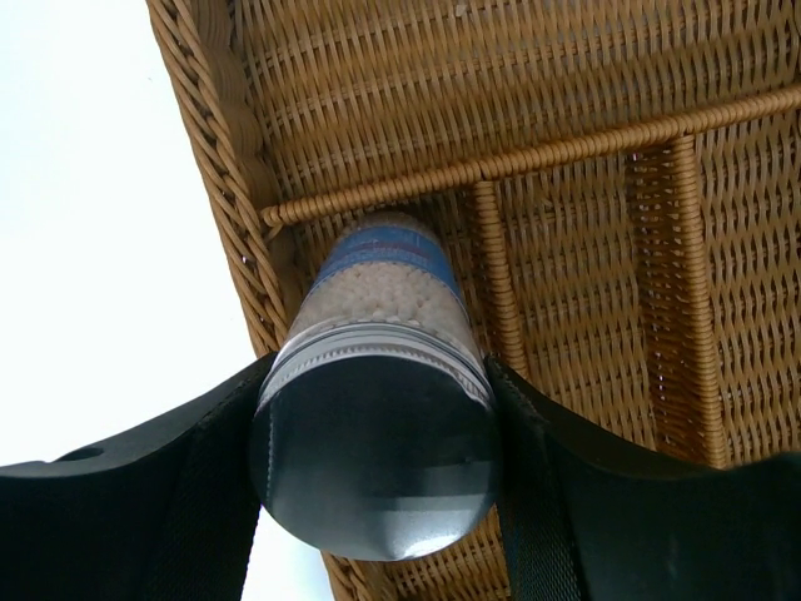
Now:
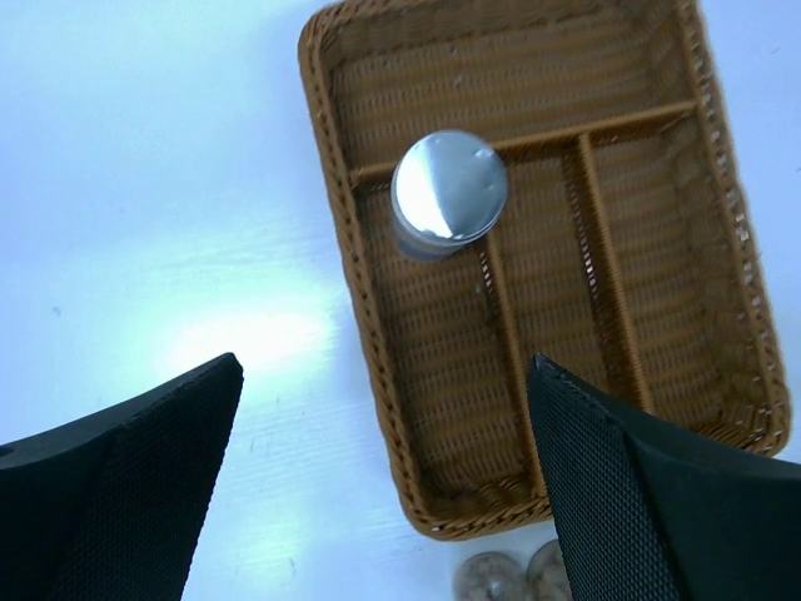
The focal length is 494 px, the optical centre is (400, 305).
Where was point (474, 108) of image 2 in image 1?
[487, 62]
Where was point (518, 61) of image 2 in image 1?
out of view
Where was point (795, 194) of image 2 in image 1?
out of view
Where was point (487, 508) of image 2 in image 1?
out of view
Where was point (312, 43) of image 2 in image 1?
out of view
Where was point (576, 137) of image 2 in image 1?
[670, 136]
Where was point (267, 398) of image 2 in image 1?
hidden
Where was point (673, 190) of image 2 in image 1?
out of view
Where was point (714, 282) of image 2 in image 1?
out of view
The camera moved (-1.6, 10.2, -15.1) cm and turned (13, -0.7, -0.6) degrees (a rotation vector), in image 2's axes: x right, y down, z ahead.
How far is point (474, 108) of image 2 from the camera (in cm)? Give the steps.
In image 1: (487, 62)
Lens distortion: small
With the camera's turn undone = (487, 62) rotated by (-13, 0.7, 0.6) degrees = (488, 190)
Disparity in y = 190 - 108 = 82 px
Pixels from centre = 190 - 305 = -115 px
Depth = (focal length * move down - pixels from centre * move ahead) / disparity = (494 * 10.2 - (-115) * (-15.1)) / 82 = (5038.8 - 1736.5) / 82 = 3302.3 / 82 = 40.3 cm
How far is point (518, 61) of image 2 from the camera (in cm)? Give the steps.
In image 1: out of view, so can't triangulate
Depth: about 40.3 cm
